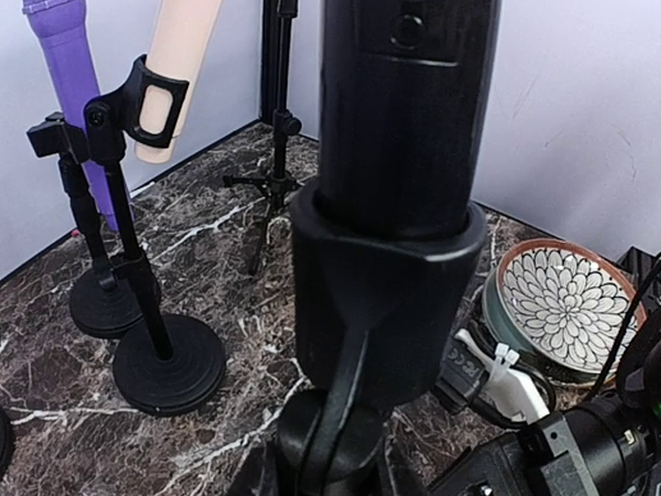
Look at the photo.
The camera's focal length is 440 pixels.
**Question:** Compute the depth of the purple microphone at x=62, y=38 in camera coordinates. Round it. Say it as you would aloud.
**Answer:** twenty-four centimetres

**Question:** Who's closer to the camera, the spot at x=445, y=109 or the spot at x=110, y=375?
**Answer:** the spot at x=445, y=109

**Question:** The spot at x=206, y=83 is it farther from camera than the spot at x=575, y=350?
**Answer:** yes

